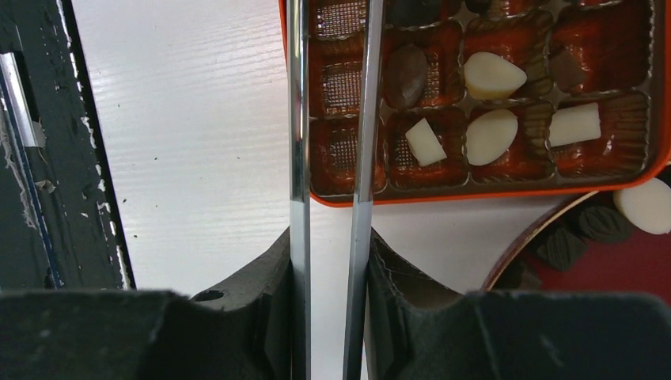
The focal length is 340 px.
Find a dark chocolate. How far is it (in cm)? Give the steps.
Position in the image: (406, 69)
Edges: (402, 108), (408, 45)
Size in pixels = √((408 - 402)² + (108 - 45)²) = 63 px
Actual size ≈ 3.5 cm
Distance from the camera = focal length · actual size / size in pixels = 340 · 3.5 / 63 = 18.9 cm
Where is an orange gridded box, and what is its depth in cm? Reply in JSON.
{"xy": [611, 32], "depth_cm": 17.2}
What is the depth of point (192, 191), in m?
0.253
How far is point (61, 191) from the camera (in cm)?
26.4
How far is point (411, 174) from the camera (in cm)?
20.5
